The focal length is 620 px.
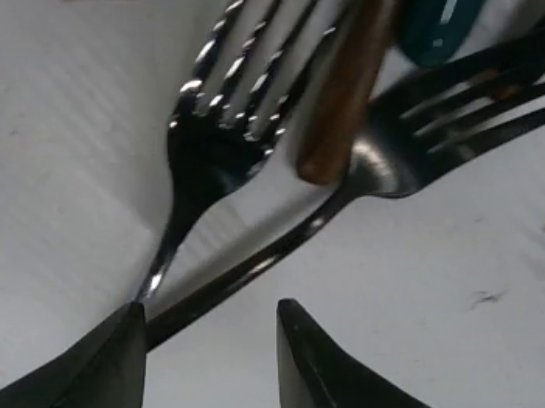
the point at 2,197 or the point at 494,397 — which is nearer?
the point at 2,197

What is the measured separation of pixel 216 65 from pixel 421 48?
0.147 ft

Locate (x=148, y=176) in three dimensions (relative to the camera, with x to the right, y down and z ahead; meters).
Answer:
(-0.032, -0.007, 0.156)

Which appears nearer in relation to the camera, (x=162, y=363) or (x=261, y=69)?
(x=261, y=69)

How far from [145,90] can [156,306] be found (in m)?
0.07

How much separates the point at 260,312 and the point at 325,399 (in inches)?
3.80

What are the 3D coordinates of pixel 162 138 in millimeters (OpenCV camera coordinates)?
(-27, -16, 151)

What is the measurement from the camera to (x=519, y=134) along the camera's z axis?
150 millimetres

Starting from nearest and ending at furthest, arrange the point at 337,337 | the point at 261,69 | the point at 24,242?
the point at 261,69
the point at 24,242
the point at 337,337

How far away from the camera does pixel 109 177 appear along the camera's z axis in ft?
0.51

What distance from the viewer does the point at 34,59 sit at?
5.52 inches

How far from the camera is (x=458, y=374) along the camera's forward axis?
0.640 feet

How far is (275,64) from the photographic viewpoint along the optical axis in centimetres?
14.0

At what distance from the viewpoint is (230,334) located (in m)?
0.18

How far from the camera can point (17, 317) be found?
17.8cm

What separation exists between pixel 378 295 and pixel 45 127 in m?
0.10

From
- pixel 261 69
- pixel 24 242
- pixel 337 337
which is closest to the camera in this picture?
pixel 261 69

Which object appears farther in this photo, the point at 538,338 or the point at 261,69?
the point at 538,338

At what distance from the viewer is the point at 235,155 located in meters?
0.15

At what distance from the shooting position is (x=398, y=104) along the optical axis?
5.74 inches

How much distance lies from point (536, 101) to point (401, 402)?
0.306 ft

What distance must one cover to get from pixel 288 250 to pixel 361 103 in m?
0.04

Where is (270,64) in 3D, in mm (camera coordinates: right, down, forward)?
(-1, -31, 140)
